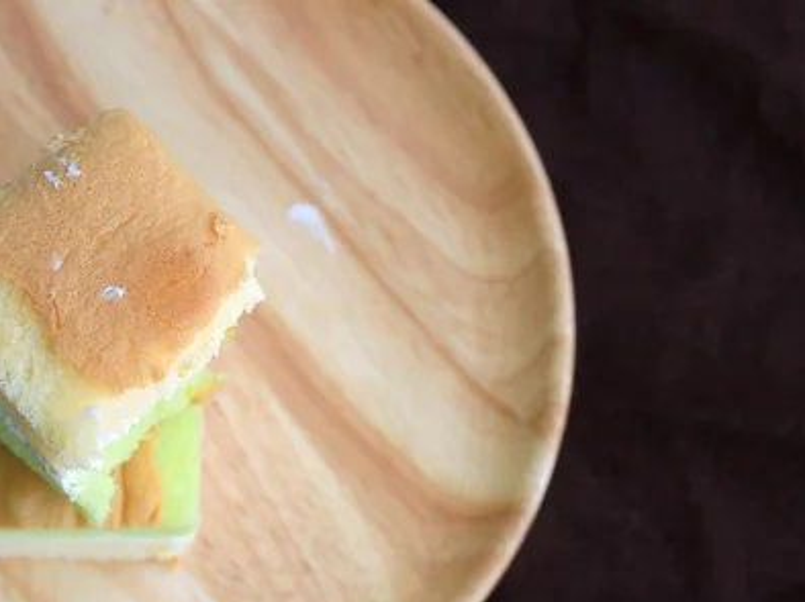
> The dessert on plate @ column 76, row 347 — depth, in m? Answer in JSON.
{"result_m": 0.380}
